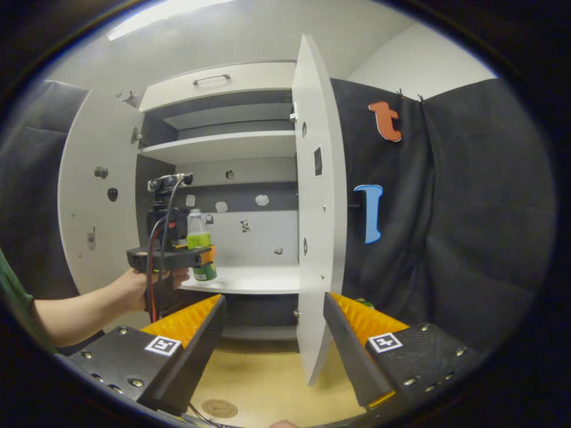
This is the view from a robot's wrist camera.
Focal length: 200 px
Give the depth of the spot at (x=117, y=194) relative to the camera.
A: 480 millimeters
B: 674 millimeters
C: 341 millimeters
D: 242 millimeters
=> C: 341 millimeters
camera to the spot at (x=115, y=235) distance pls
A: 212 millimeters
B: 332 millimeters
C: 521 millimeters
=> B: 332 millimeters
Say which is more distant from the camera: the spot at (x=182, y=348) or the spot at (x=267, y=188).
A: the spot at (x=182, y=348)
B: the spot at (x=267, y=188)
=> B: the spot at (x=267, y=188)
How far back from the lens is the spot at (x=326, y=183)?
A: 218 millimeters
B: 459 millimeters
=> A: 218 millimeters
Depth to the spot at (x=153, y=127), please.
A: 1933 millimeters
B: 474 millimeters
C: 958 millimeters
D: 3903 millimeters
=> B: 474 millimeters
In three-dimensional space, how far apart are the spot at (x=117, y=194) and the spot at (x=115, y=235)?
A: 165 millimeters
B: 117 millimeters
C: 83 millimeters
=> B: 117 millimeters
